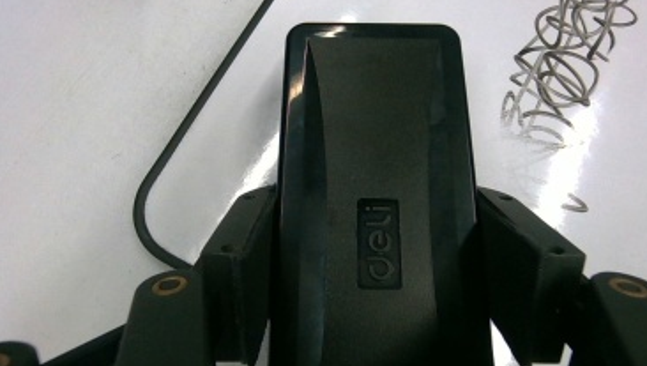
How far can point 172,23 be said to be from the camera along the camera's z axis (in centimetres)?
15.3

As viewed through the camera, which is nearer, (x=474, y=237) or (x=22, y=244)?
(x=474, y=237)

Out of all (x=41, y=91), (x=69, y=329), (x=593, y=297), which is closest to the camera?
(x=593, y=297)

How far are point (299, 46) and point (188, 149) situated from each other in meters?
0.06

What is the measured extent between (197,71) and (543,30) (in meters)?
0.13

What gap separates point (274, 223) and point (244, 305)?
2.1 cm

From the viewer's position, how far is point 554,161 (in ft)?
0.41

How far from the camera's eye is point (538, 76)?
5.25 inches

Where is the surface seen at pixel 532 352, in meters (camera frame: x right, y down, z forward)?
(0.037, 0.030, 0.065)

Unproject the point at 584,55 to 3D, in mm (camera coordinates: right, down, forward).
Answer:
(94, -46, 135)

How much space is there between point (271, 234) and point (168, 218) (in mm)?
59

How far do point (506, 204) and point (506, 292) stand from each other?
2.0 centimetres

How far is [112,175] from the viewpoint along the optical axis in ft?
0.44

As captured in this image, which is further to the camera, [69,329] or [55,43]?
[55,43]

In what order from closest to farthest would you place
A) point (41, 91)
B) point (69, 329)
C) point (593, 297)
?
point (593, 297), point (69, 329), point (41, 91)

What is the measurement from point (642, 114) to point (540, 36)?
44mm

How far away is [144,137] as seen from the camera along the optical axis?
139 millimetres

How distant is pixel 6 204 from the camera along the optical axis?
0.13 meters

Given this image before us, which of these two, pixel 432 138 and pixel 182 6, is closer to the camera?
pixel 432 138

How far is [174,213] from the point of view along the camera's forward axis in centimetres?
12.6

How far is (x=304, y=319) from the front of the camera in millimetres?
74

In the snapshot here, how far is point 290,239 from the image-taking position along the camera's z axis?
8.0cm

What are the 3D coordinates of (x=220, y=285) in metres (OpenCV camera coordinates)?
(-0.017, 0.017, 0.065)
